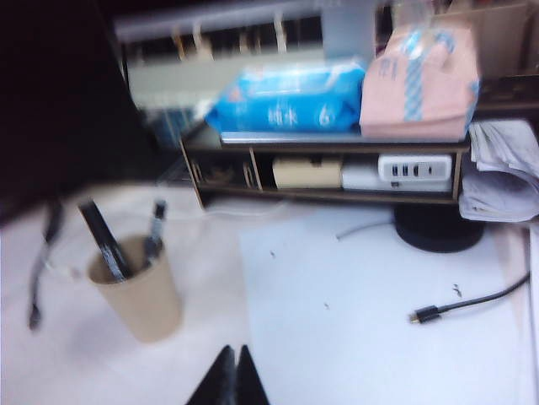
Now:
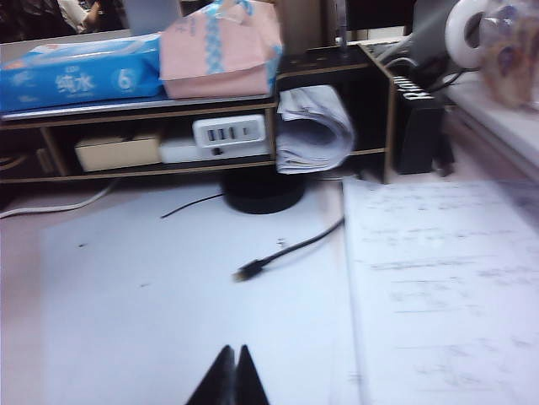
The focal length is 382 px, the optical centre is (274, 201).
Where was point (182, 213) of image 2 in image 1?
[355, 236]
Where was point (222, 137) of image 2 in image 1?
[406, 173]
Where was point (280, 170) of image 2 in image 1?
[463, 215]
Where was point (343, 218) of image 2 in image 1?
[528, 275]
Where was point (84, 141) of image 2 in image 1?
[279, 162]
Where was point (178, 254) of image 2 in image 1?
[355, 280]
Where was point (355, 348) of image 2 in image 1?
out of view
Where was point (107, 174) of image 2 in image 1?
[294, 192]
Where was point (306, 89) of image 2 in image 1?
[501, 128]
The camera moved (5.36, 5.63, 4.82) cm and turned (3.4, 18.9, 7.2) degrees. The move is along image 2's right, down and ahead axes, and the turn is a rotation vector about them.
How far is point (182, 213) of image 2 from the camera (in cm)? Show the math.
Same point in image 1: (355, 236)
Lens distortion: small
With the camera's turn undone = (355, 236) rotated by (-3.4, -18.9, -7.2) degrees = (233, 256)
Shift in x = 233 − 182 = 51 px
Pixels from centre = 233 − 274 = -41 px
Depth = (focal length × move right − pixels from centre × move ahead) ÷ shift = (382 × 5.36 − (-41) × 4.82) ÷ 51 = (2047.52 − (-197.62)) ÷ 51 = 2245.14 ÷ 51 = 44.0 cm
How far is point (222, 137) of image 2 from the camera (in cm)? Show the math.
Same point in image 1: (406, 173)
Lens distortion: small
With the camera's turn undone = (406, 173) rotated by (-3.4, -18.9, -7.2) degrees = (272, 189)
Shift in y = 189 − 137 = 52 px
Pixels from centre = 189 − 201 = -12 px
Depth = (focal length × move down − pixels from centre × move ahead) ÷ shift = (382 × 5.63 − (-12) × 4.82) ÷ 52 = (2150.66 − (-57.84)) ÷ 52 = 2208.5 ÷ 52 = 42.5 cm
